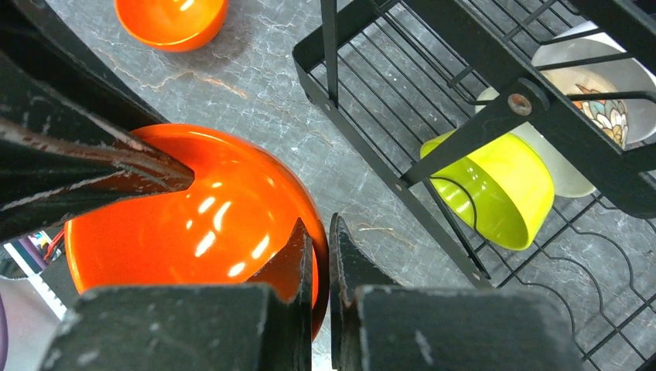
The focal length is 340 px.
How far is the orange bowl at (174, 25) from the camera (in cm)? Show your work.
Real span ≈ 9.7 cm
Opposite edges: (123, 25), (221, 25)
Apparent span = 221 - 123 = 98 px
Depth = focal length × real span / apparent span = 340 × 9.7 / 98 = 33.7 cm
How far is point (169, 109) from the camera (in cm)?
36.9
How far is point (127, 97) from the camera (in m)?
0.115
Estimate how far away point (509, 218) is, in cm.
27.9
